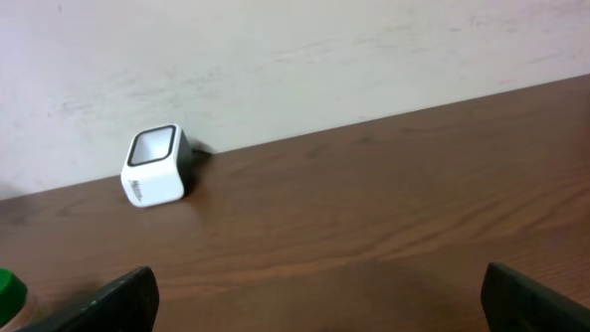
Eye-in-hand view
Operator: What lateral offset separates the green lid at (16,302) from the gripper's fingertips?
Robot: Left 25.5 centimeters
Operator: What distance along the pointing axis separates the jaws from the green lid at (16,302)?
Robot: 13.0 centimeters
Operator: how much up/down does the arm need to go, in the tool frame, to face the green lid at (16,302) straight on
Robot: Down 13.9 centimeters
